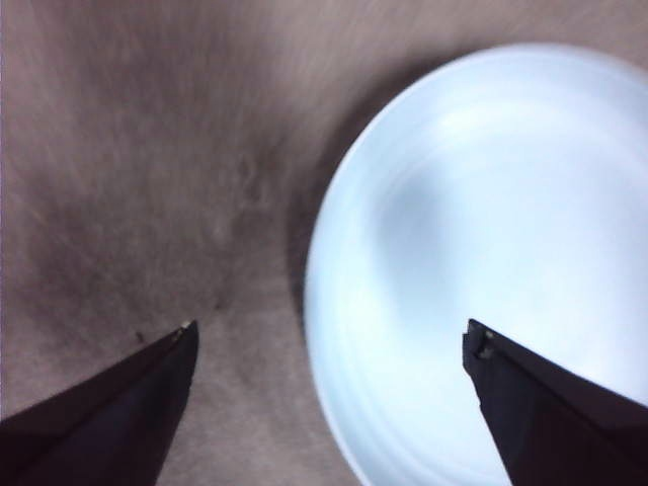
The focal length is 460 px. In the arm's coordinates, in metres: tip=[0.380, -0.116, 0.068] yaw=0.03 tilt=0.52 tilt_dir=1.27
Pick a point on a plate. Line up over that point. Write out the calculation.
Plate: pixel (487, 201)
Where the gripper would land: (312, 329)
Error right in the image ≈ 0.081 m
Error up in the image ≈ 0.055 m
Image right, in the arm's axes = (cos(yaw), sin(yaw)) = (cos(0.03), sin(0.03)) = (1.000, 0.030)
Image up, in the arm's axes = (-sin(yaw), cos(yaw)) = (-0.030, 1.000)
Move = error right * image right + error up * image up = 0.081 * (1.000, 0.030) + 0.055 * (-0.030, 1.000) = (0.079, 0.057) m
New position = tip + move = (0.380, -0.116) + (0.079, 0.057) = (0.459, -0.059) m
Length of the move = sqrt(0.079^2 + 0.057^2) = 0.097 m
Lined up already (within 0.02 m)? 0.097 >= 0.02, so no
